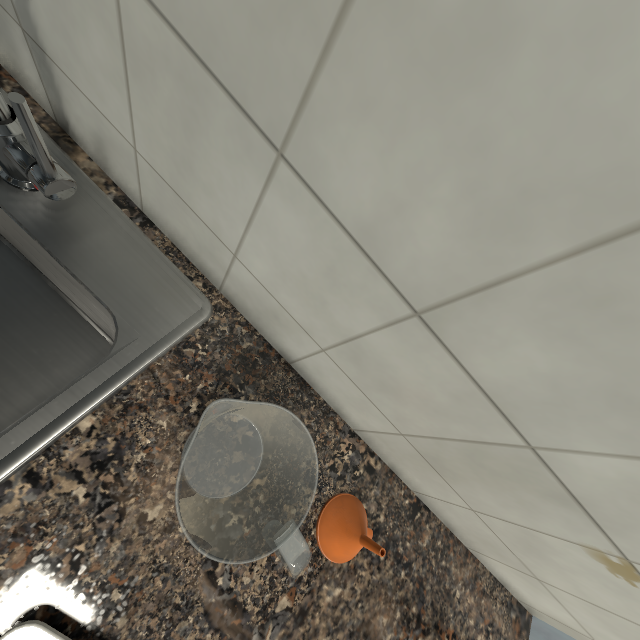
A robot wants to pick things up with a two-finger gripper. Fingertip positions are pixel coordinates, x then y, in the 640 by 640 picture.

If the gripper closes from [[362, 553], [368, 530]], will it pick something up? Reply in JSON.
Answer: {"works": true}

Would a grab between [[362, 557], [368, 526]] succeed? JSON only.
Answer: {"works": true}

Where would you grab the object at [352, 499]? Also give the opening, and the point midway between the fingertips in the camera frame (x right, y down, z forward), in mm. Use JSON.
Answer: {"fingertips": [[358, 555], [368, 526]], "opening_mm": 32, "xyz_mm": [54, 274, 351]}

